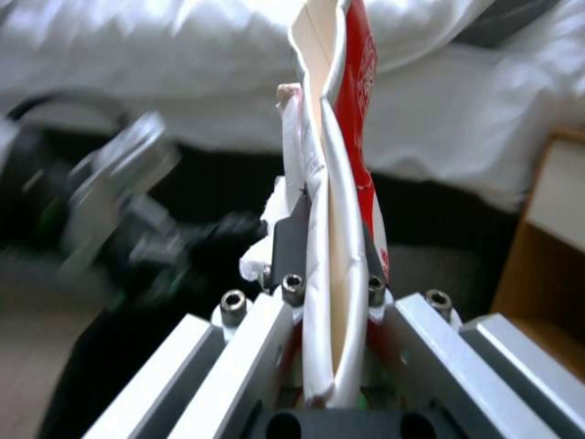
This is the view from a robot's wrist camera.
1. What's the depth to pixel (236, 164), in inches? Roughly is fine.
approx. 22 in
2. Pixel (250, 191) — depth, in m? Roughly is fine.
approx. 0.59 m
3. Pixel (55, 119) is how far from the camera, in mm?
approx. 460 mm
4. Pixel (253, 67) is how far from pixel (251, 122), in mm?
approx. 70 mm
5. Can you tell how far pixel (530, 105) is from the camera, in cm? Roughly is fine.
approx. 58 cm
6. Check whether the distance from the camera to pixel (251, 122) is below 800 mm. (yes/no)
yes
